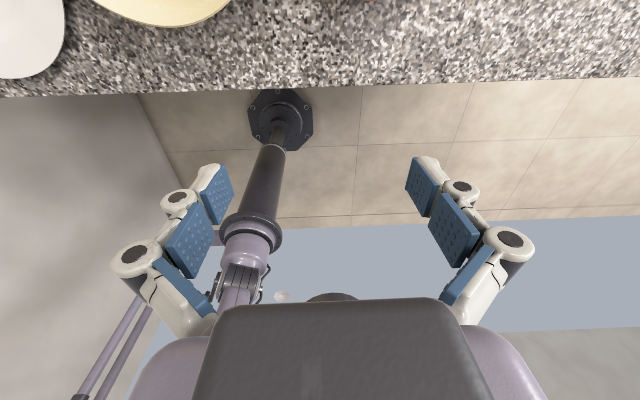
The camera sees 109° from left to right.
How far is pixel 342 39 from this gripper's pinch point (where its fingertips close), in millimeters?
301

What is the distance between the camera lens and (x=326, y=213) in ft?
5.916

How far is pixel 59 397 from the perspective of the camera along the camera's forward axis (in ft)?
2.681

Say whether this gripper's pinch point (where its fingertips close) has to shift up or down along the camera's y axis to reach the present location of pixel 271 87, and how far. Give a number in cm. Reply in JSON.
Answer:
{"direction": "up", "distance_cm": 16.9}

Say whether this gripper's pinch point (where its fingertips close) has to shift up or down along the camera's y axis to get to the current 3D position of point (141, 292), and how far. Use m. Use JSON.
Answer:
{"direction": "down", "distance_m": 0.047}

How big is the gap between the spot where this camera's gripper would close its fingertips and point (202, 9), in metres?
0.289

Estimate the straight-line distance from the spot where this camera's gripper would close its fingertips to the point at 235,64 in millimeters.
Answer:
318

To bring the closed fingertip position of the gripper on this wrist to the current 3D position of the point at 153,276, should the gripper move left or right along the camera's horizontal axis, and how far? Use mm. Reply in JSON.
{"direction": "left", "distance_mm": 54}

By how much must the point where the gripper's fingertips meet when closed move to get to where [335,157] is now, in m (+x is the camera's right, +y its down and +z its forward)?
(0.101, -0.260, 1.358)

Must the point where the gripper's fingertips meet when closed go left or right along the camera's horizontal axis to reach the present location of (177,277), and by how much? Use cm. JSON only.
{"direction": "left", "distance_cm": 4.6}

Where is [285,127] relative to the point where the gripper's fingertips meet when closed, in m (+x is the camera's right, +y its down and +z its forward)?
(-0.177, -0.358, 1.051)

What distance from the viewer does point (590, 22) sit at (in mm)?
337

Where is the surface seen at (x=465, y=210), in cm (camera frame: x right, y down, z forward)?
(6.0, 0.4, 9.6)

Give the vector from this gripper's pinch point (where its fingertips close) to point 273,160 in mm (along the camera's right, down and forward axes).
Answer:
(-173, -133, 724)

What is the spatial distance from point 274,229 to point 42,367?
37.36 inches

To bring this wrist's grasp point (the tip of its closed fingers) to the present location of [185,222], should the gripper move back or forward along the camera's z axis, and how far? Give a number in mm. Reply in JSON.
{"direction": "back", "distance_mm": 45}

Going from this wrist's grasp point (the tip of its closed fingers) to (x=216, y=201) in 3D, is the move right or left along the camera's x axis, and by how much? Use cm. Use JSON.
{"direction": "left", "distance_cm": 5.3}

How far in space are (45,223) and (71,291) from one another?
0.273 meters

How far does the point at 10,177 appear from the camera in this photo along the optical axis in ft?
2.325

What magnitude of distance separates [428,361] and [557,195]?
250.0 cm
